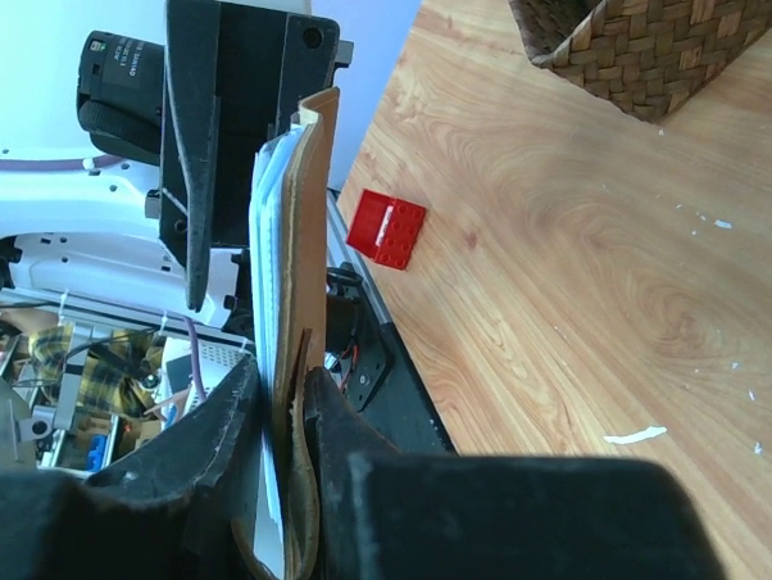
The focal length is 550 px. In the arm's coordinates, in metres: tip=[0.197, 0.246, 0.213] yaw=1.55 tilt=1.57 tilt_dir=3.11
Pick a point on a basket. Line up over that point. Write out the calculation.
Basket: at (637, 50)
Where the gripper would land: (760, 486)
Offset right in the picture ≈ 0.072 m, after correcting for the viewing angle (in raw pixels, the point is left of the landing spot)
Offset up in the picture ≈ 0.177 m
Picture right, in the arm's axes = (cos(yaw), sin(yaw)) = (cos(1.55), sin(1.55)) = (0.021, 1.000)
Picture up, in the arm's axes = (-sin(yaw), cos(yaw)) = (-1.000, 0.021)
Move = offset right · picture right + offset up · picture up = 0.072 · (0.021, 1.000) + 0.177 · (-1.000, 0.021) = (-0.175, 0.076) m
Target = tip + move = (0.197, 0.246) + (-0.175, 0.076) = (0.022, 0.322) m
Distance to move = √((-0.175)² + 0.076²) = 0.191 m
Lined up to begin with (within 0.02 m)? 0.191 ≥ 0.02, so no
